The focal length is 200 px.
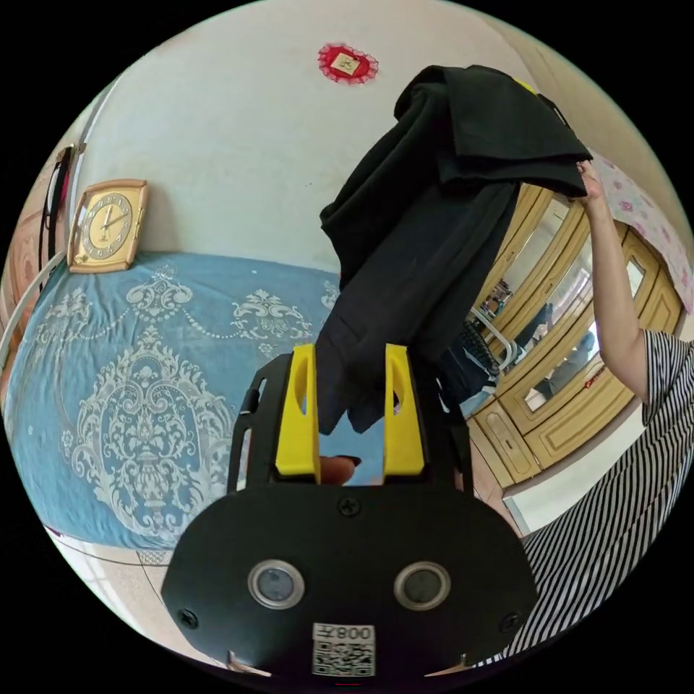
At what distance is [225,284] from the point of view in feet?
2.57

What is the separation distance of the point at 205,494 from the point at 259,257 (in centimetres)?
117.6

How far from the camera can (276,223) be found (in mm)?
954

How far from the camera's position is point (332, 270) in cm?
137.8

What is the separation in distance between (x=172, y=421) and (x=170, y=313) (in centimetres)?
42.0

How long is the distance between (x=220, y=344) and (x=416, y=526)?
70.4cm

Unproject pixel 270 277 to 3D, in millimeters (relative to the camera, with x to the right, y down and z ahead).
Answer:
(-415, -389, 971)

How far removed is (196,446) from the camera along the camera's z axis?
1.177ft

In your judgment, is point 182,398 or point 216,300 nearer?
point 182,398

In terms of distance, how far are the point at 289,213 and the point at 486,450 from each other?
8.411 ft

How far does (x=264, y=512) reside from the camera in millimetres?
44

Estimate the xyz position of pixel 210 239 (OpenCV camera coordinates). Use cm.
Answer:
(-74.6, -60.3, 83.2)

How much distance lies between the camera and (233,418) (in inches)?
17.80

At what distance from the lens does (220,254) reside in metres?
0.92

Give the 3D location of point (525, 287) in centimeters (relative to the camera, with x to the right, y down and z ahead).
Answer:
(143.1, -53.0, 122.6)

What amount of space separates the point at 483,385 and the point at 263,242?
56.84 inches

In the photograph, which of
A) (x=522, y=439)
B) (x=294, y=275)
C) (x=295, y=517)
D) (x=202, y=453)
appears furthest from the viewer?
(x=522, y=439)

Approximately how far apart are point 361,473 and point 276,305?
2.398 feet

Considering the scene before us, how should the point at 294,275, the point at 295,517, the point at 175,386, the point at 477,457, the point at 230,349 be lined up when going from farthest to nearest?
the point at 477,457
the point at 294,275
the point at 230,349
the point at 175,386
the point at 295,517

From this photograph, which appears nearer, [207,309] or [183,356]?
[183,356]

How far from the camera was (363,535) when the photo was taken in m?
0.04

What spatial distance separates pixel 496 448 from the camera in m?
1.57
